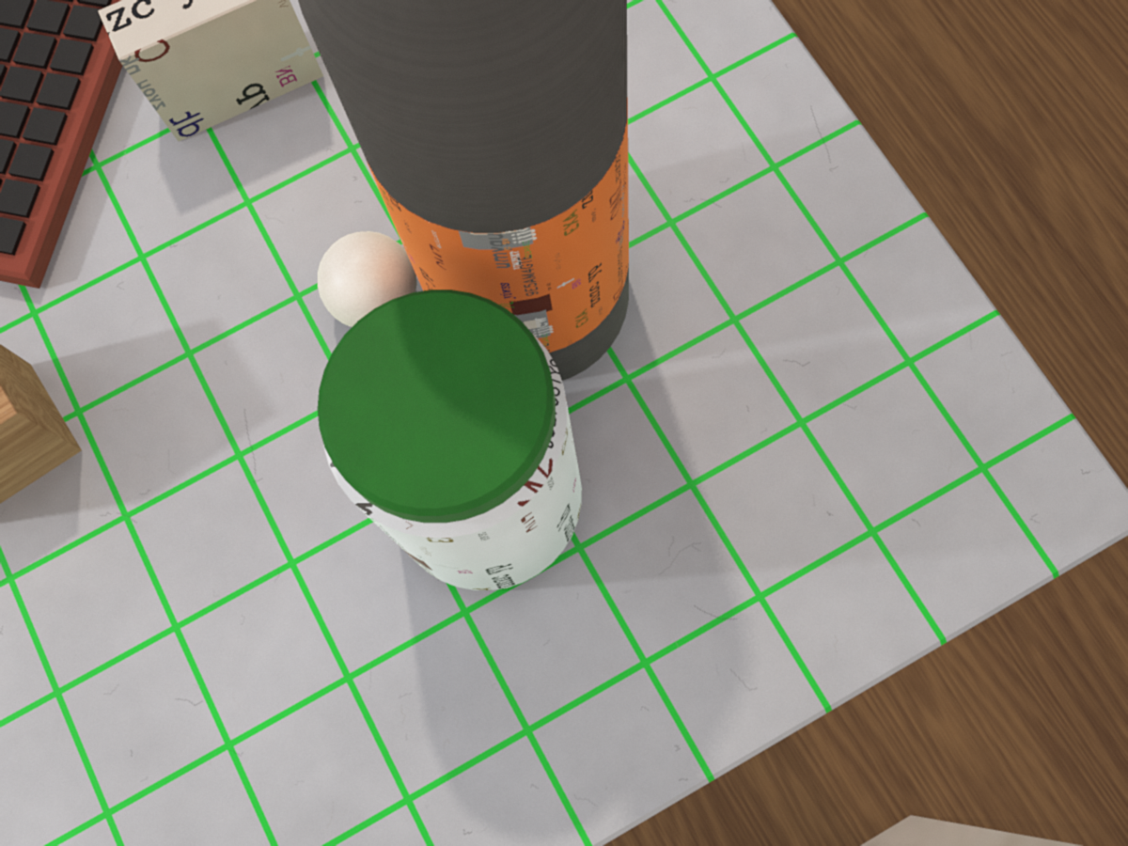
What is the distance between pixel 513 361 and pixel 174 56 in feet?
0.822

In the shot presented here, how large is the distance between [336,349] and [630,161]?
0.223 meters

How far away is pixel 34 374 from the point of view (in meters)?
0.527

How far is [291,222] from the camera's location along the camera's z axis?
0.546 meters

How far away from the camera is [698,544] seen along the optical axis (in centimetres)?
49.3

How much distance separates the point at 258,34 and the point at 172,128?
66 mm

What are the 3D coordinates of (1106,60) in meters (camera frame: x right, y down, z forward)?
(0.728, -0.486, 1.571)

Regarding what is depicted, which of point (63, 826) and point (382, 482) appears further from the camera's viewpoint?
point (63, 826)

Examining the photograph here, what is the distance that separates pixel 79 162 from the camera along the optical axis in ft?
1.812

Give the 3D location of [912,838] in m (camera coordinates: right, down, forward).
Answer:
(0.352, 0.420, 1.182)

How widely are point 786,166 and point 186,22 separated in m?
0.272

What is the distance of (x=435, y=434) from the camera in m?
0.363

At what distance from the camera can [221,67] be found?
0.528 m

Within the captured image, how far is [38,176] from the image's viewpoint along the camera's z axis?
0.541 meters

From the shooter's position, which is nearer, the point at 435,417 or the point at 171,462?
the point at 435,417

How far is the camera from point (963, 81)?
1574 millimetres

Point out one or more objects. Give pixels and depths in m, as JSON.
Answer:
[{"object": "ball", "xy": [363, 274], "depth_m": 0.490}]

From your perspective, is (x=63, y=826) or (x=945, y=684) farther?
(x=945, y=684)
